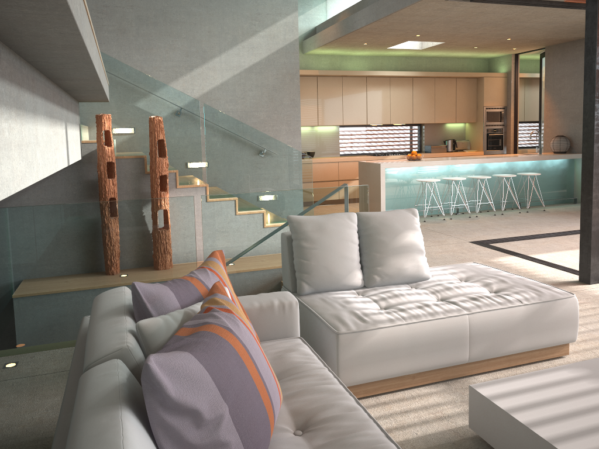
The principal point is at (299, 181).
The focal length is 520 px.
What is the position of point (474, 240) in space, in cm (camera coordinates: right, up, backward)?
(220, -75, -650)

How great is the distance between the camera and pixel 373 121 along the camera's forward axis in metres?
10.4

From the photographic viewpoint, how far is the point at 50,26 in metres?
1.68

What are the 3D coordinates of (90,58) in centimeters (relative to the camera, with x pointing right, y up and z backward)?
(-97, 57, -239)

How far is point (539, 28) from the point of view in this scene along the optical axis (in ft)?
26.8

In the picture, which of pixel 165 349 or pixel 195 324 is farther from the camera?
pixel 195 324

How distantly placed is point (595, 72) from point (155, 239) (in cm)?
386

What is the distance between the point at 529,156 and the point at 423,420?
7.39 metres

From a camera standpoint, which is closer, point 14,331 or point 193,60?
point 14,331

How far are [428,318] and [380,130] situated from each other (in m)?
8.54

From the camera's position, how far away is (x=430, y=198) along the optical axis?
8.27 m

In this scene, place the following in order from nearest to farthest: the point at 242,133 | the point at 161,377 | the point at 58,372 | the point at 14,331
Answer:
1. the point at 161,377
2. the point at 58,372
3. the point at 14,331
4. the point at 242,133

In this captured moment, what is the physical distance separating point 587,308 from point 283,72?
16.1 feet

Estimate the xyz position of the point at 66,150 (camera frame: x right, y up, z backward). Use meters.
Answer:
(-1.75, 0.23, -3.88)

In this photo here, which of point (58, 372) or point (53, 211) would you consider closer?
point (58, 372)

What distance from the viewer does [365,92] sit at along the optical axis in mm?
10296

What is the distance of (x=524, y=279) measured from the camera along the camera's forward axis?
3407 mm

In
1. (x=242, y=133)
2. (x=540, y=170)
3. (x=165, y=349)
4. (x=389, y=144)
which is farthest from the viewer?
(x=389, y=144)

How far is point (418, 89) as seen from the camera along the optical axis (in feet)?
35.0

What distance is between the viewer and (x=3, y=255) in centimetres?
333

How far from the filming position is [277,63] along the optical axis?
7344 millimetres

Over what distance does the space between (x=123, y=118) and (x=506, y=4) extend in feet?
16.0

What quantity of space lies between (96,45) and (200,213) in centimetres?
296
